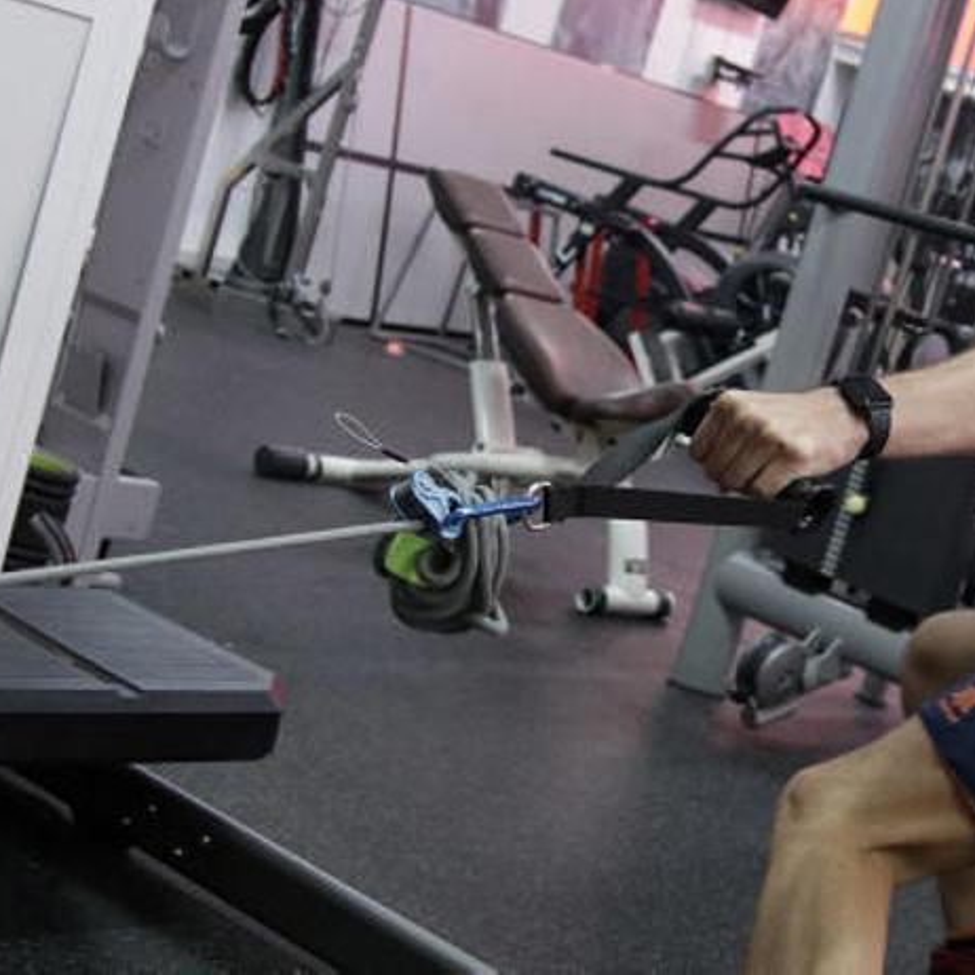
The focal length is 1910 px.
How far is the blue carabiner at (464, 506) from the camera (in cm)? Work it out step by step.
Endpoints: (391, 489), (540, 512)
Physical size ≈ 11.8 cm
Size in the image = √((540 - 391)² + (512 - 489)²) = 151 px
Distance = focal length × physical size / size in the image = 1910 × 11.8 / 151 = 149.3 cm
